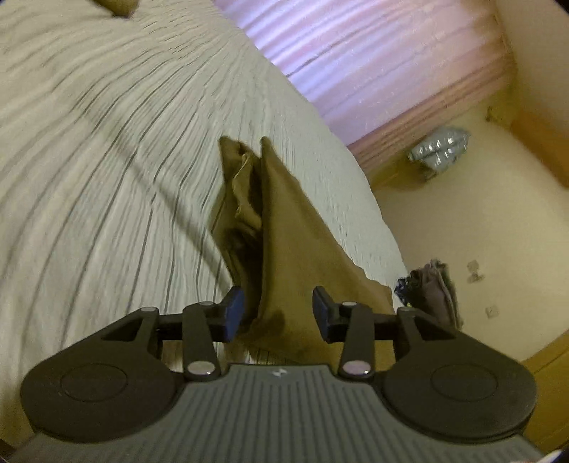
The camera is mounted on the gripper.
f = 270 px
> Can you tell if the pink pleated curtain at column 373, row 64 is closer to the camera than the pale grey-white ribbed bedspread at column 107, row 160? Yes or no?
No
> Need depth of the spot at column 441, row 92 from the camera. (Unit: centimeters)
About 175.7 centimeters
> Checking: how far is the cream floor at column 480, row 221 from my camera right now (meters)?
About 1.711 meters
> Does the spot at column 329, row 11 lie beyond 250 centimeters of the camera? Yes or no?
No
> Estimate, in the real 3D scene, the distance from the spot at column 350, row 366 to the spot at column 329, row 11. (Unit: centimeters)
About 202.4 centimeters
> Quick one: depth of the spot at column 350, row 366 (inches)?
About 2.4 inches
